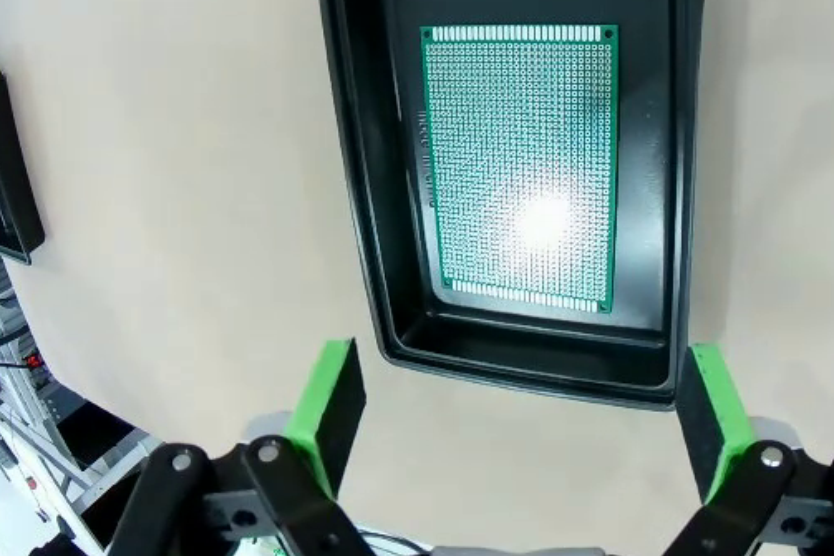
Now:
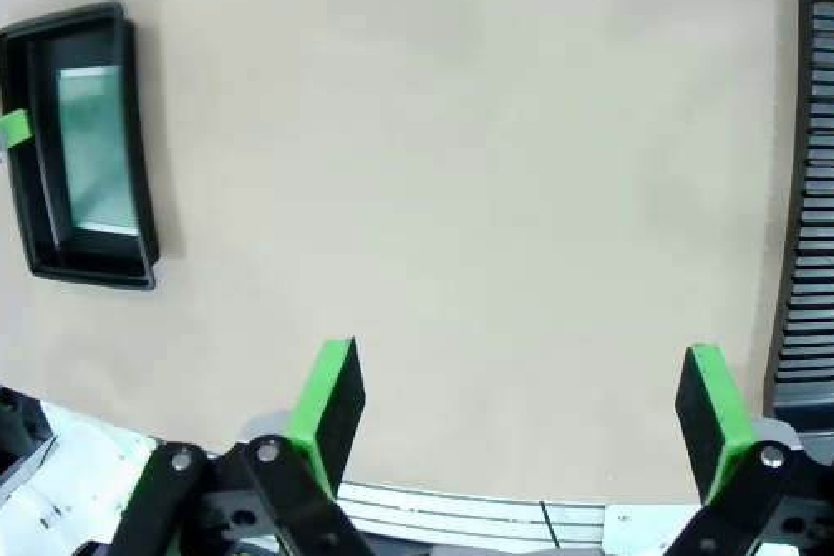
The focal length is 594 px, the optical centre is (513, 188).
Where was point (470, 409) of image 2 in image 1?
hidden
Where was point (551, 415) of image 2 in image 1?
hidden
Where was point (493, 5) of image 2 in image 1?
out of view
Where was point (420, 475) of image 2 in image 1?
out of view
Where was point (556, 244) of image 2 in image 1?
out of view
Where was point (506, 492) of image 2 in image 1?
out of view
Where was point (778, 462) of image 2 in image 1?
on the gripper
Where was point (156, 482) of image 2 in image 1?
on the gripper
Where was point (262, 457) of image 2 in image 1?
on the gripper
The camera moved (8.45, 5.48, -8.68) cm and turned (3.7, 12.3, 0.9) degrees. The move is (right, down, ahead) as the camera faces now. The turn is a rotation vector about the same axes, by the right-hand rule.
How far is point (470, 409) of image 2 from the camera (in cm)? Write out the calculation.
In image 1: hidden, so can't triangulate
Depth ≈ 36.4 cm
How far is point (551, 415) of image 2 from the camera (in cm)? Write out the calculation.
In image 1: hidden, so can't triangulate
Depth ≈ 35.7 cm
